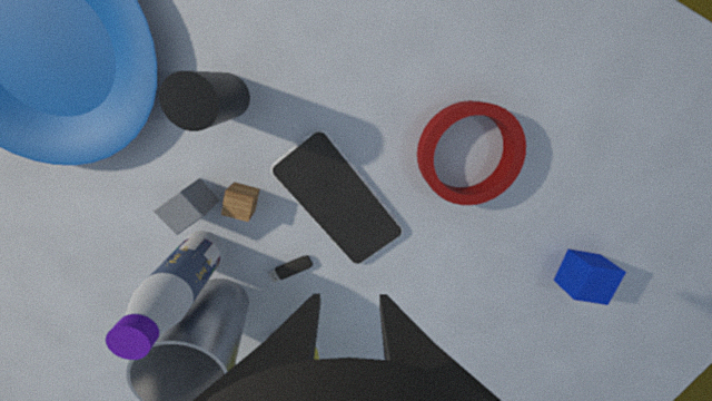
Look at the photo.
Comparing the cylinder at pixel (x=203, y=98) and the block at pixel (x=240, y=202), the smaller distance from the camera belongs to the cylinder.
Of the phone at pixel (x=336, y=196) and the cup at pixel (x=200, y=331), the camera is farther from the phone.
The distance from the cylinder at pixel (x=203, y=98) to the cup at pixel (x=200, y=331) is 0.194 metres.
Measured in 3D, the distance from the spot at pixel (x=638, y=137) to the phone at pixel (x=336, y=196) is 0.310 metres.
